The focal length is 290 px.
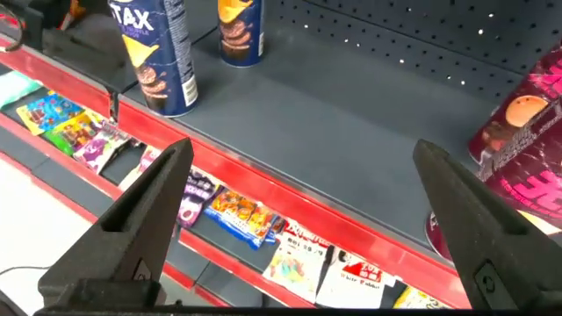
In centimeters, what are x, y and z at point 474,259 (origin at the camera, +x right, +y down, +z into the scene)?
(5.6, 2.9, 8.4)

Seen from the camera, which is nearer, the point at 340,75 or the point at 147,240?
the point at 147,240

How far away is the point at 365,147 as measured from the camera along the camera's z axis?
0.357 metres

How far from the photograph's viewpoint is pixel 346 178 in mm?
325

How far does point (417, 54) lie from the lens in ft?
1.480

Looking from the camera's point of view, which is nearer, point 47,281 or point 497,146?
point 47,281

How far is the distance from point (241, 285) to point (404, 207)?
83.5 centimetres

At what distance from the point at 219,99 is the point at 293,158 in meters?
0.134

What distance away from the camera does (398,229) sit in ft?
0.957

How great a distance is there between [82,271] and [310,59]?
45.0cm

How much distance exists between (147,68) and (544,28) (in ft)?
1.555

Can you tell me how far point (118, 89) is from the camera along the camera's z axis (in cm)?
38.7

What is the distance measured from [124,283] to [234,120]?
312mm

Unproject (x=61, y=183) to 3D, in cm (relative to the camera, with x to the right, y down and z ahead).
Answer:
(-86.9, 9.9, 115.7)

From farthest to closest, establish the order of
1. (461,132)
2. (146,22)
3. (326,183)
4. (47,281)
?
1. (461,132)
2. (326,183)
3. (146,22)
4. (47,281)

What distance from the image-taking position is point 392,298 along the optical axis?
0.639 metres

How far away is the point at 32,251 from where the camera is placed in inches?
43.58

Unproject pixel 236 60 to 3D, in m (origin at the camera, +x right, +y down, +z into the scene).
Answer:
(-0.063, -0.145, 0.426)

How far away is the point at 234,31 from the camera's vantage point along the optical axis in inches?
15.49

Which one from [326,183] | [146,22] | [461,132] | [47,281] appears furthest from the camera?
[461,132]

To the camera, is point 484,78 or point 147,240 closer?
point 147,240

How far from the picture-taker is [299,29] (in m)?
0.512

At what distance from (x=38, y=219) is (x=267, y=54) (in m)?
1.245
